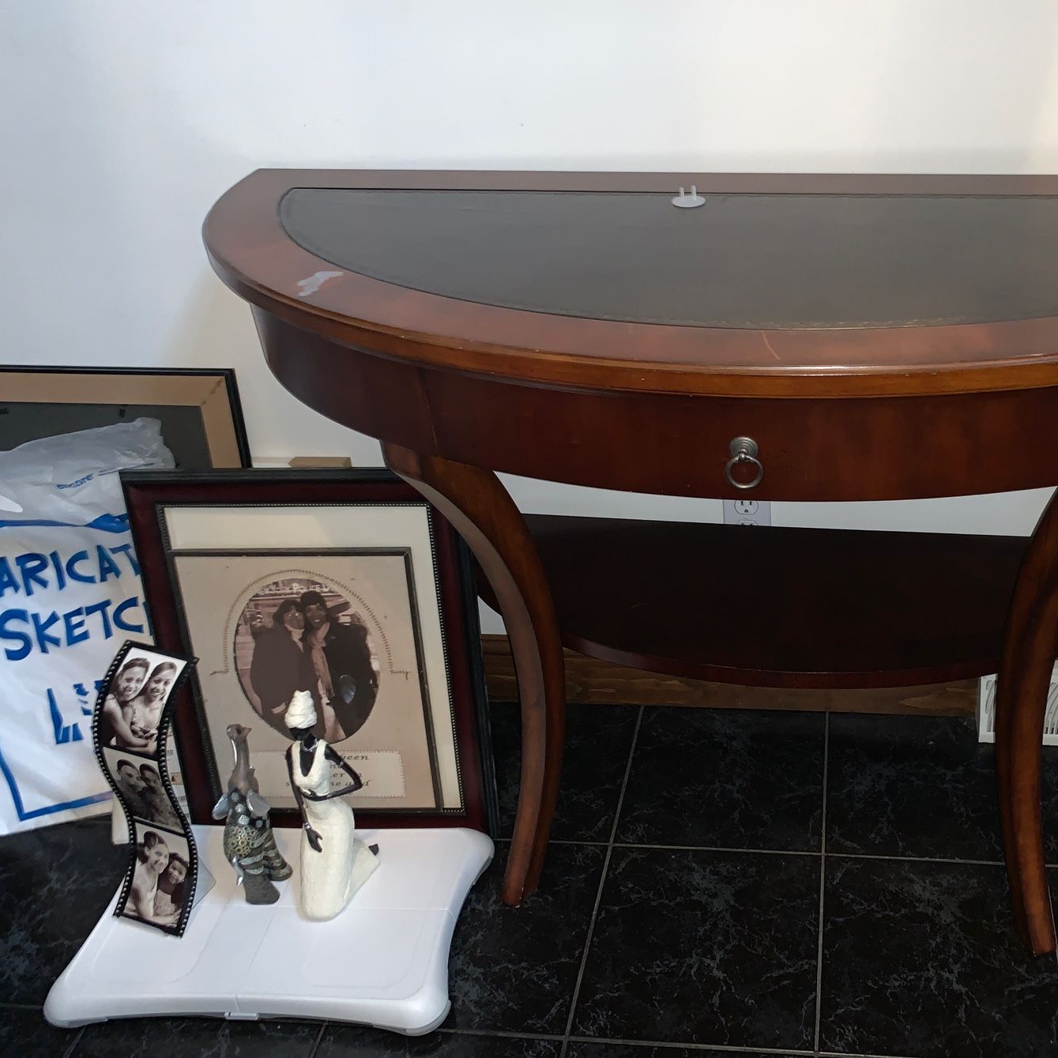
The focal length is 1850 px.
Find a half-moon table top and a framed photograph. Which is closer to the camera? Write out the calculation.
Half-moon table top: pixel (815, 270), depth ≈ 192.4 cm
Framed photograph: pixel (320, 634), depth ≈ 232.0 cm
Comparison: 192.4 < 232.0
Answer: half-moon table top
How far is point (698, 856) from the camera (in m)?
2.431
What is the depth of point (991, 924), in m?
2.322
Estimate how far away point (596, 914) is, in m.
2.345
